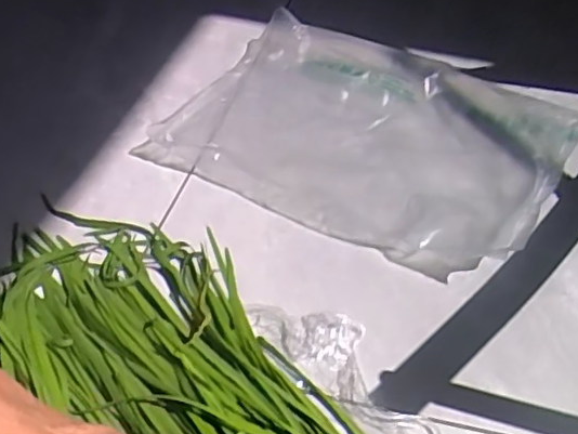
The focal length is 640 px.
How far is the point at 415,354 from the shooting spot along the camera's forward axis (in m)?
0.433

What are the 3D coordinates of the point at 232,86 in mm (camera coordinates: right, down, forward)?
(-56, -130, 638)

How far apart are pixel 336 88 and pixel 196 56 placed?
170mm

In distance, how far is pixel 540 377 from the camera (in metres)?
0.414

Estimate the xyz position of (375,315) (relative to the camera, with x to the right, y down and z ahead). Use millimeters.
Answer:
(60, 69, 452)

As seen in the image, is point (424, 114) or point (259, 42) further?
point (259, 42)

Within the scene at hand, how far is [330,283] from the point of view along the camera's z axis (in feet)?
1.578

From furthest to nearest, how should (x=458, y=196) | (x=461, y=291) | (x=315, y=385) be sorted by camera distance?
(x=458, y=196) > (x=461, y=291) > (x=315, y=385)

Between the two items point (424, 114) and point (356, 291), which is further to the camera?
point (424, 114)

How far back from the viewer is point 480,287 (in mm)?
467

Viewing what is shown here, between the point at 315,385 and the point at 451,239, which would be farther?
the point at 451,239

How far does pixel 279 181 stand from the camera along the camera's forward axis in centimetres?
54.2

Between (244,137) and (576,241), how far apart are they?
0.966ft

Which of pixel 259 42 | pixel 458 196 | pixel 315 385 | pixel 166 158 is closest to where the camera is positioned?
pixel 315 385

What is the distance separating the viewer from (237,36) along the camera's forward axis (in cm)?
72.8

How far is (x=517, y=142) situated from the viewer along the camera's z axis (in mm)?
558

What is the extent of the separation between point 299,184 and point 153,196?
125mm

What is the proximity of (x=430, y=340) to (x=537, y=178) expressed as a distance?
0.169 meters

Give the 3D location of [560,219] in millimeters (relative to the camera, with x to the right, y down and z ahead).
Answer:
(214, 2, 505)

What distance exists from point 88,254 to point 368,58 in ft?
1.090

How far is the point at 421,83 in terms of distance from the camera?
2.011 feet

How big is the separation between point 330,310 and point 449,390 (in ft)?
0.319

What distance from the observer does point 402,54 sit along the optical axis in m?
0.645
